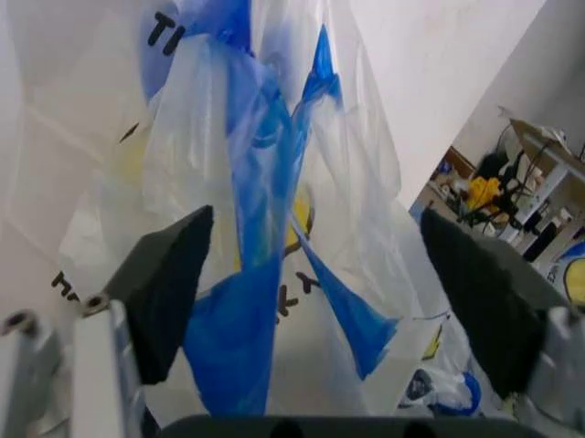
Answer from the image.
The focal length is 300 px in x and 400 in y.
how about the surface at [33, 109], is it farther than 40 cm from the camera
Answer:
no
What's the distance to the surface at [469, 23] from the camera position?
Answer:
42.9 cm
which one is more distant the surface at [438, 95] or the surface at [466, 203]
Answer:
the surface at [466, 203]
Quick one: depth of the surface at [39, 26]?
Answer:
19.8 cm
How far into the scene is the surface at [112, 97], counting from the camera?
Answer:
23.7 cm
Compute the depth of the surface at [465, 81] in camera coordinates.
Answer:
50.0 cm
